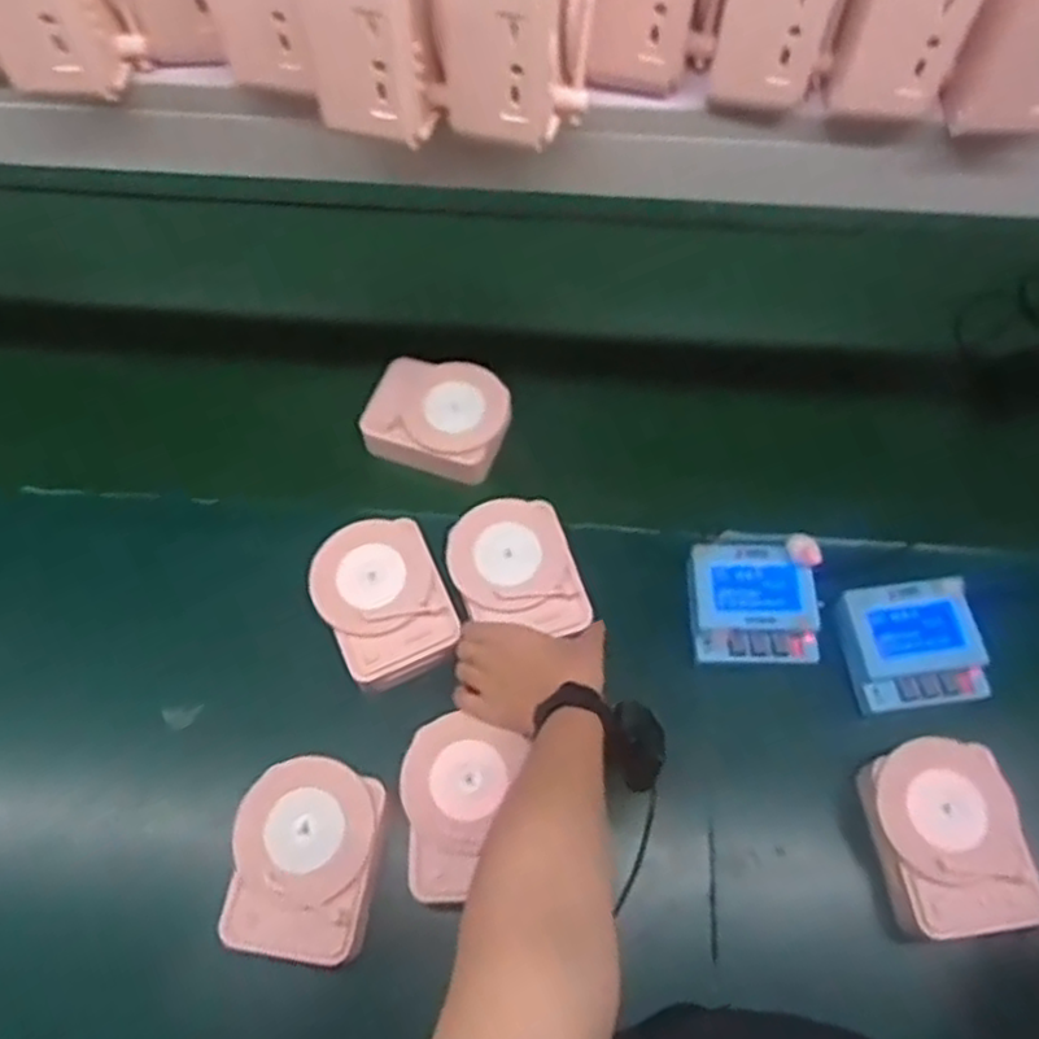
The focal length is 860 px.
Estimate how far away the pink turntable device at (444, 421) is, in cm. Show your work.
Edge pixels: (371, 394), (505, 436)
True span ~ 13.7 cm
Span in pixels = sqrt((505 - 371)**2 + (436 - 394)**2) = 140 px
Depth = focal length * true span / span in pixels = 860 * 13.7 / 140 = 84.2 cm
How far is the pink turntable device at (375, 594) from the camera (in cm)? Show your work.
Edge pixels: (348, 524), (415, 676)
True span ~ 14.1 cm
Span in pixels = sqrt((415 - 348)**2 + (676 - 524)**2) = 166 px
Depth = focal length * true span / span in pixels = 860 * 14.1 / 166 = 73.0 cm
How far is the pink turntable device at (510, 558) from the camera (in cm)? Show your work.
Edge pixels: (446, 567), (577, 568)
True span ~ 11.2 cm
Span in pixels = sqrt((577 - 446)**2 + (568 - 567)**2) = 131 px
Depth = focal length * true span / span in pixels = 860 * 11.2 / 131 = 73.5 cm
